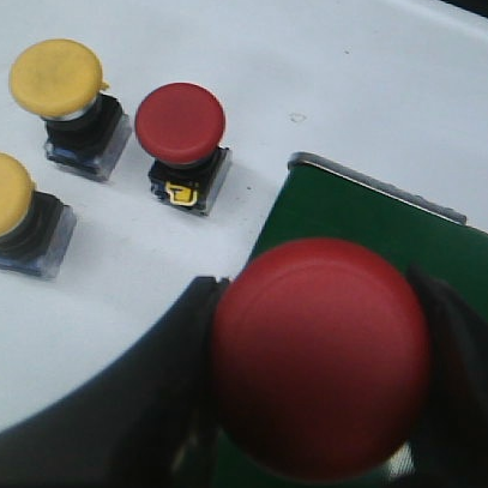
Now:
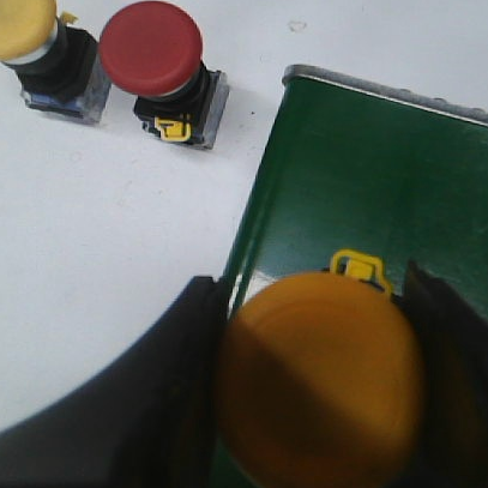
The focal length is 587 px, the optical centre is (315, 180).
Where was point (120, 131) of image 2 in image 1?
[125, 190]
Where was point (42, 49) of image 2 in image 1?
[81, 111]
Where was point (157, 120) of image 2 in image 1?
[168, 184]
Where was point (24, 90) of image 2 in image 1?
[49, 143]
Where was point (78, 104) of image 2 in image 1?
[96, 162]
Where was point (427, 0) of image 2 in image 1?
[409, 112]
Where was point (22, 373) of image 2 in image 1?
out of view
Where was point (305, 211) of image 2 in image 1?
hidden
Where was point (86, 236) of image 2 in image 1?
[81, 282]
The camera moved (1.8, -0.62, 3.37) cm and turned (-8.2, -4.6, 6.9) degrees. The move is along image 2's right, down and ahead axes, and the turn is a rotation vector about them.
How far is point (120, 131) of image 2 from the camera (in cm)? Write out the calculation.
In image 1: (125, 190)
Lens distortion: small
With the camera's turn undone = (125, 190) rotated by (8.2, 4.6, -6.9) degrees = (172, 126)
Parallax in x = 172 - 120 = 52 px
Pixels from centre = 172 - 315 = -143 px
Depth = (focal length · move right - pixels from centre · move ahead) / parallax = (587 · 1.8 - (-143) · 3.37) / 52 = (1056.6 - (-481.91)) / 52 = 1538.51 / 52 = 29.6 cm
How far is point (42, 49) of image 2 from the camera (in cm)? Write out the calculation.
In image 1: (81, 111)
Lens distortion: small
With the camera's turn undone = (81, 111) rotated by (8.2, 4.6, -6.9) degrees = (118, 53)
Parallax in x = 118 - 42 = 76 px
Pixels from centre = 118 - 315 = -197 px
Depth = (focal length · move right - pixels from centre · move ahead) / parallax = (587 · 1.8 - (-197) · 3.37) / 76 = (1056.6 - (-663.89)) / 76 = 1720.49 / 76 = 22.6 cm
